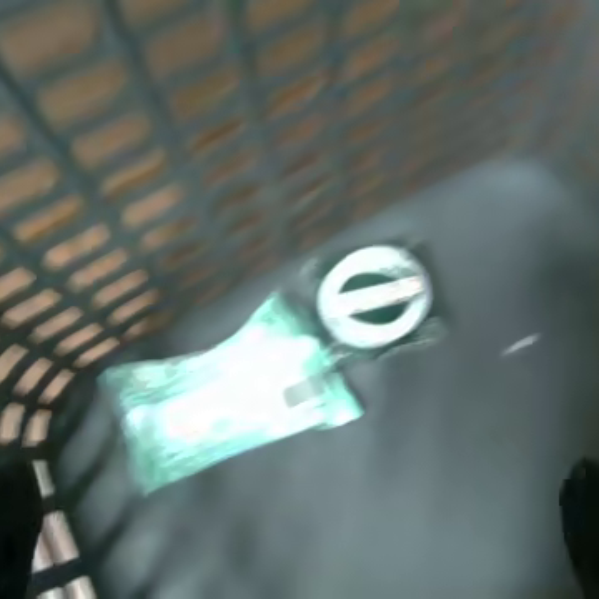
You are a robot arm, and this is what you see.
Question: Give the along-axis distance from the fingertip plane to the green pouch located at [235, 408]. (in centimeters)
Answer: 16.3 cm along the approach axis.

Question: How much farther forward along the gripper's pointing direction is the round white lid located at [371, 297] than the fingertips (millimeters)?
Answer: 206 mm.

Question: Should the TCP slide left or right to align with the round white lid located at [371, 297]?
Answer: Right!

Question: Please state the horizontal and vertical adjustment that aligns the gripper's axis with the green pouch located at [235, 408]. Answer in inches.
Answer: Go 1.3 in to the left and 4.2 in down.

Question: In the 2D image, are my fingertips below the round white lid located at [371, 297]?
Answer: Yes.

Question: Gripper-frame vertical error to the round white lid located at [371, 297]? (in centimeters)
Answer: Move 6.1 cm down.

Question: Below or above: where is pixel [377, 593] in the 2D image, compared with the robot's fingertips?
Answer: Pixel [377, 593] appears below the robot's fingertips in the 2D image.

